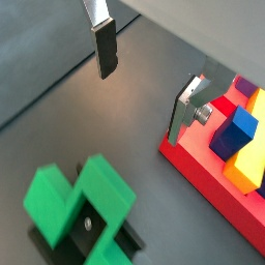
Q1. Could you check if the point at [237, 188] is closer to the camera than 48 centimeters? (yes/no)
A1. Yes

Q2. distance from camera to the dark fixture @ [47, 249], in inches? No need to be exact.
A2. Depth: 8 inches.

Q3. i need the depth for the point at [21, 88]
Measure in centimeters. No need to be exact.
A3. Its depth is about 28 centimeters.

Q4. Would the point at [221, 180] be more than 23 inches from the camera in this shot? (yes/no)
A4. No

